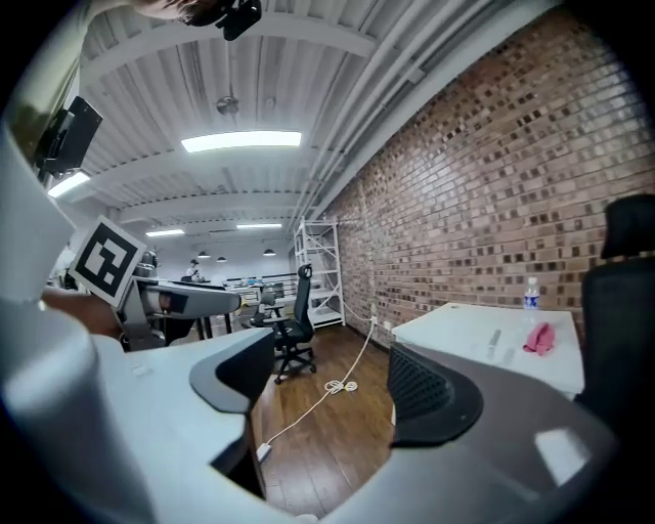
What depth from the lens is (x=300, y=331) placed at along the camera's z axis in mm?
1484

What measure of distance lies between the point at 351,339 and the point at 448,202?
2.02m

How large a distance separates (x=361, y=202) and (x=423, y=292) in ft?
4.24

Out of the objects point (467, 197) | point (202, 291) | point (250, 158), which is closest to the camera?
point (202, 291)

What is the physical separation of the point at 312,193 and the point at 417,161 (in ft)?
6.74

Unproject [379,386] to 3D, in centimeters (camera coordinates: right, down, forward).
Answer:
(43.2, 111.6, 107.6)

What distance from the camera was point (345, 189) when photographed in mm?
2263

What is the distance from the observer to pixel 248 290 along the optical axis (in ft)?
11.09

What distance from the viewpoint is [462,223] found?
0.81 meters

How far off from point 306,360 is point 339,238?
6.115ft

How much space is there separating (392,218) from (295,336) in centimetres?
148.0

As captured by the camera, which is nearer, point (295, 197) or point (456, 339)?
point (456, 339)

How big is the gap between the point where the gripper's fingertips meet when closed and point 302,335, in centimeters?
152.2

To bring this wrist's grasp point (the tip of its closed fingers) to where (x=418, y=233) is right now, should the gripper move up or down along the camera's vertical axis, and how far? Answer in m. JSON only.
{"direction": "up", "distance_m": 0.247}

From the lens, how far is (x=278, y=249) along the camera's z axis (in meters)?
4.67

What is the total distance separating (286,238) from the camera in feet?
15.69

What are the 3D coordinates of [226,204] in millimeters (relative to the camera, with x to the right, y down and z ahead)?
(-2185, -1137, 2858)

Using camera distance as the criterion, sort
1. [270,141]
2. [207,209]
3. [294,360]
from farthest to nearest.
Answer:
[207,209] > [294,360] > [270,141]

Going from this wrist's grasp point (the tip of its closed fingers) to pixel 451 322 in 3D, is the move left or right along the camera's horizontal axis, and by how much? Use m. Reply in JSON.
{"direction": "right", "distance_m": 0.622}

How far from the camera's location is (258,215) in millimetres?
4101

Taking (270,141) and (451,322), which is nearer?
(451,322)

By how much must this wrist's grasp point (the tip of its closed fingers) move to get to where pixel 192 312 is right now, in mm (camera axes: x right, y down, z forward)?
(-129, 2, 14)

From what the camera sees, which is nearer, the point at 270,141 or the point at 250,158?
the point at 270,141

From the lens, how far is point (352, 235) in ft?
7.18

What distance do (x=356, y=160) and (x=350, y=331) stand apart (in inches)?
99.79

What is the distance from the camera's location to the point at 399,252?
1.38 m

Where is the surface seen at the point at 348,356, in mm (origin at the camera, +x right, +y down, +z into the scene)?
(226, 1162, 1623)
